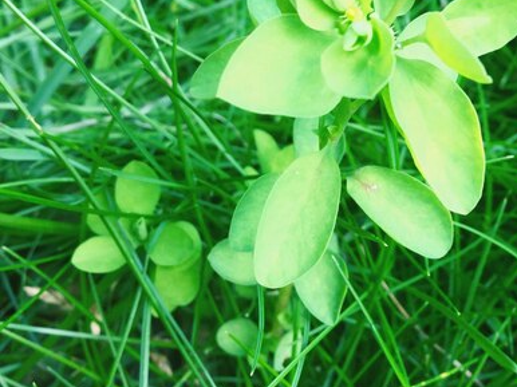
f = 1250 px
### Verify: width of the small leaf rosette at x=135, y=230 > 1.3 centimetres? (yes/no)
Yes

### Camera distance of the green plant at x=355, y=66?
18.3 centimetres

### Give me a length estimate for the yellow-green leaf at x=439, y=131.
2.4 centimetres

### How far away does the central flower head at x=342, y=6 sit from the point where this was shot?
18.4 centimetres

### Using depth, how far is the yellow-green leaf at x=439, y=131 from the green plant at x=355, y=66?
1.7 centimetres

